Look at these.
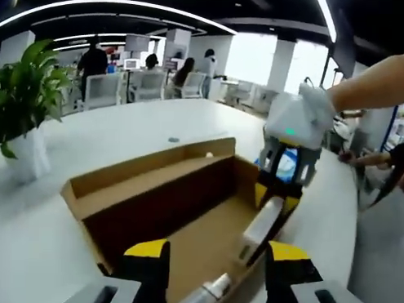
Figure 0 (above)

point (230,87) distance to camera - 483 cm
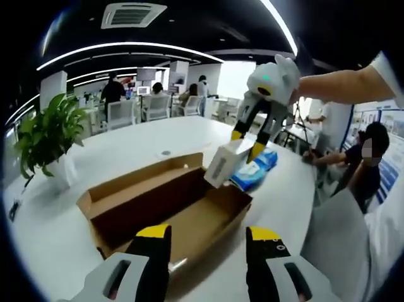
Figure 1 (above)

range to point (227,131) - 93 cm
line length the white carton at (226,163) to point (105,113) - 272 cm
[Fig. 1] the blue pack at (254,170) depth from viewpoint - 45 cm
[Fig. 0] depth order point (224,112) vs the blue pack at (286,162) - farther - point (224,112)
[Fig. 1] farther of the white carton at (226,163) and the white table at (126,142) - the white table
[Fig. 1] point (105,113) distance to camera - 181 cm
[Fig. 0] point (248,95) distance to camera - 473 cm
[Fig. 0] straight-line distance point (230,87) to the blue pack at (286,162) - 483 cm
